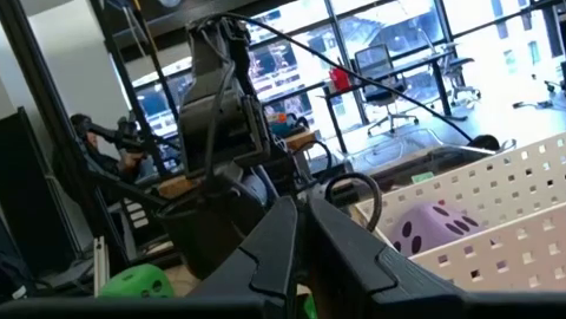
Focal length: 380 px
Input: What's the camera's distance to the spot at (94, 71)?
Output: 11.2 ft
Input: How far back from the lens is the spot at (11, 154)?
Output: 10.0 ft
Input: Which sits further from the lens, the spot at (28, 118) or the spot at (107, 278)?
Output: the spot at (28, 118)
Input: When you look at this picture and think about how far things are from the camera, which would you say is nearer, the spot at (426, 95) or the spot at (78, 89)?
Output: the spot at (78, 89)
